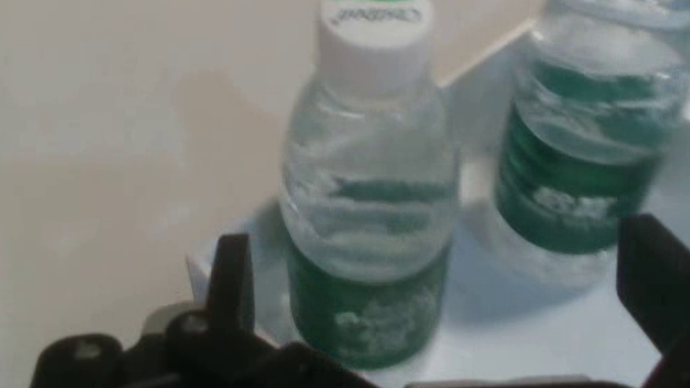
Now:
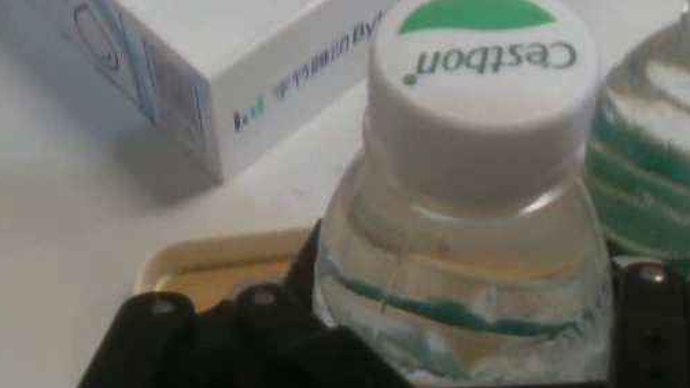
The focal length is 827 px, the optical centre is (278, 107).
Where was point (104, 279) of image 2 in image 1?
out of view
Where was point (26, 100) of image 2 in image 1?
out of view
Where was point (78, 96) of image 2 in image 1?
out of view
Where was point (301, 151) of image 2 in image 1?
out of view
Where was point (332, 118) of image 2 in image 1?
out of view
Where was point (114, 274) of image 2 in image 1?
out of view
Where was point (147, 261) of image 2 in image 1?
out of view
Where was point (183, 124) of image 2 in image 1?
out of view
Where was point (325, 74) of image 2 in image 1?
out of view
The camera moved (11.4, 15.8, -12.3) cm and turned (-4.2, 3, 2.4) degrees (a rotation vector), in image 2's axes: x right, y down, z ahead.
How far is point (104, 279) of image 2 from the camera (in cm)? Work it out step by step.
Match in image 1: out of view, so can't triangulate
Depth by eye ≈ 37.0 cm
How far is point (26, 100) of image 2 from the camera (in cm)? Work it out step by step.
Match in image 1: out of view, so can't triangulate
Depth by eye ≈ 43.4 cm
